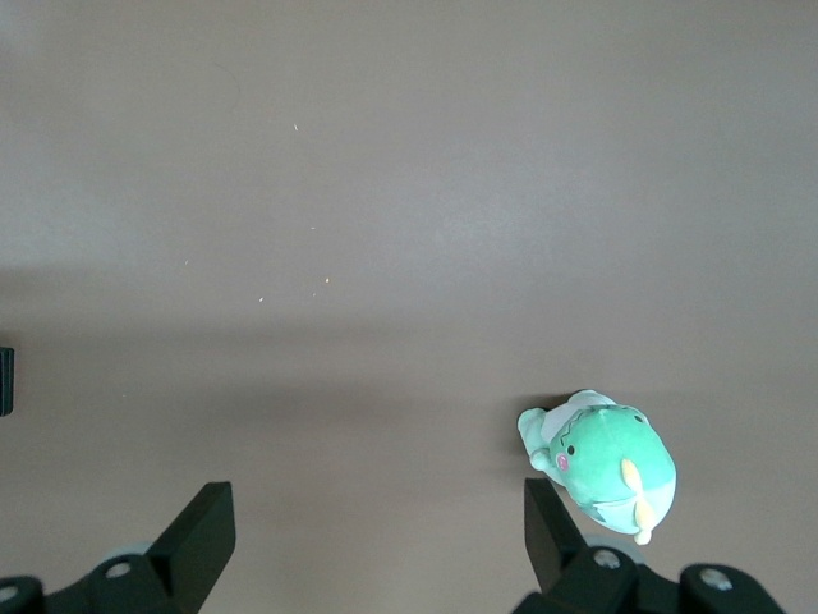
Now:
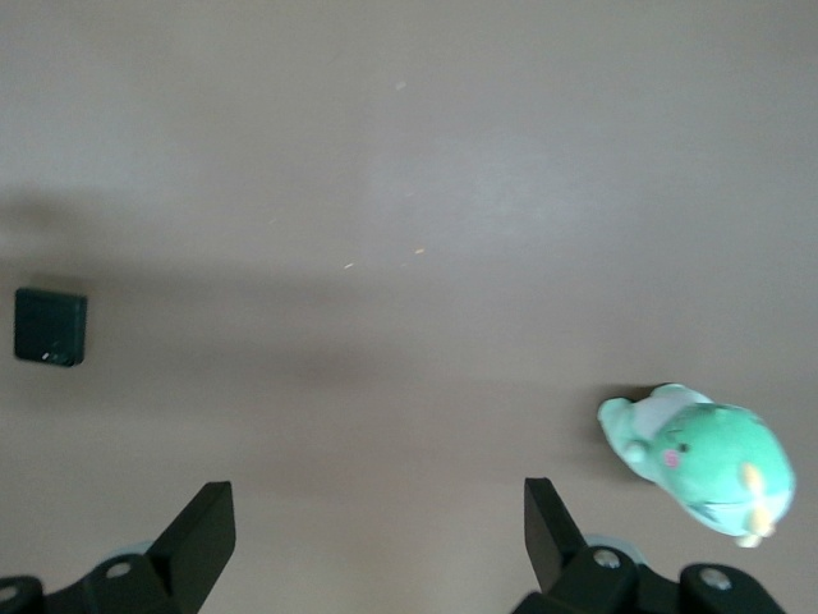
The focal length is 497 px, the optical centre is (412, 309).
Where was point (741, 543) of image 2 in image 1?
[638, 540]
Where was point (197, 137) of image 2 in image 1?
[109, 190]
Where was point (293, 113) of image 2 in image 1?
[197, 160]
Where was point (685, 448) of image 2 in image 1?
[572, 450]
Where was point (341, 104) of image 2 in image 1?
[242, 149]
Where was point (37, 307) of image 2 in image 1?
out of view
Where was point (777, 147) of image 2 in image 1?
[656, 156]
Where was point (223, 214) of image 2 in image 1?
[138, 260]
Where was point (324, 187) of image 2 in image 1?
[231, 227]
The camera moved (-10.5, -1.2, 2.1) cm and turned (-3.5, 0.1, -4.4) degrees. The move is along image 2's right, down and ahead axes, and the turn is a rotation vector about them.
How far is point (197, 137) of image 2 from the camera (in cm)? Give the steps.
Same point in image 1: (109, 190)
Lens distortion: small
Without the rotation = (109, 190) rotated by (3.5, -0.1, 4.4) degrees = (114, 134)
Parallax in x = 114 - 197 = -83 px
Pixels from centre = 114 - 412 = -298 px
Depth = (focal length * move right - pixels from centre * move ahead) / parallax = (497 * (-10.5) - (-298) * 2.1) / (-83) = (-5218.5 - (-625.8)) / (-83) = -4592.7 / (-83) = 55.3 cm
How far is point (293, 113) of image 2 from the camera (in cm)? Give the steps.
Same point in image 1: (197, 160)
Lens distortion: small
Without the rotation = (197, 160) rotated by (3.5, -0.1, 4.4) degrees = (205, 110)
Parallax in x = 205 - 293 = -88 px
Pixels from centre = 205 - 412 = -207 px
Depth = (focal length * move right - pixels from centre * move ahead) / parallax = (497 * (-10.5) - (-207) * 2.1) / (-88) = (-5218.5 - (-434.7)) / (-88) = -4783.8 / (-88) = 54.4 cm
